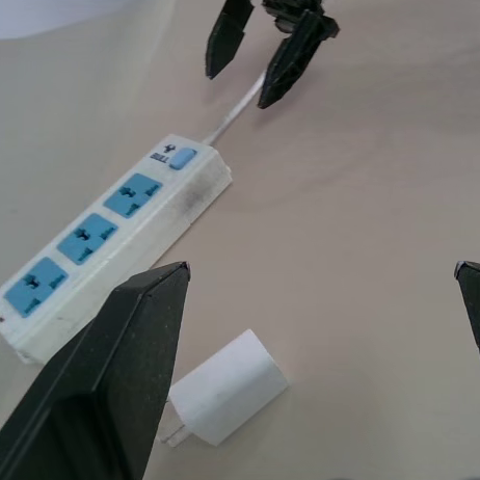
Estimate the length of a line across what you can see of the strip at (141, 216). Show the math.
Actual span ≈ 17.2 cm
Opposite edges: (5, 340), (215, 150)
Apparent span = √((215 - 5)² + (340 - 150)²) = 283 px
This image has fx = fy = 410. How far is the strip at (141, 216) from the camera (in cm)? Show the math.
Depth = focal length × actual span / apparent span = 410 × 17.2 / 283 = 24.9 cm
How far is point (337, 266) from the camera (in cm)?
23.2
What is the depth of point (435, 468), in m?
0.16
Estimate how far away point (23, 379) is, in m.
0.24
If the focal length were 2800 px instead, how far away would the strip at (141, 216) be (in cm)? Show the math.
Depth = focal length × actual span / apparent span = 2800 × 17.2 / 283 = 170.2 cm
